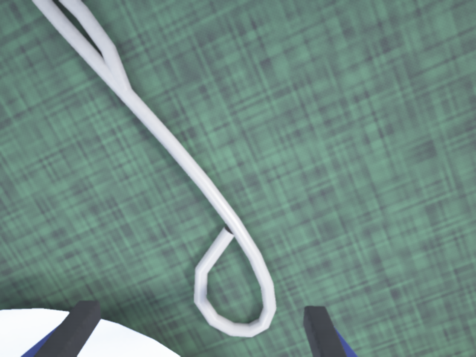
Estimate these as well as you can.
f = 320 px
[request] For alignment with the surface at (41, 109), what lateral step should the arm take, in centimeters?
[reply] Estimate: 6.8 centimeters left.
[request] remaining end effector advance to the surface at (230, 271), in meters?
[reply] Around 0.036 meters to go.
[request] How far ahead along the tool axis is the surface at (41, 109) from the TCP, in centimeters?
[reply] The surface at (41, 109) is 3.8 centimeters ahead.
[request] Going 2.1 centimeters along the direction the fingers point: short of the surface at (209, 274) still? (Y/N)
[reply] Y
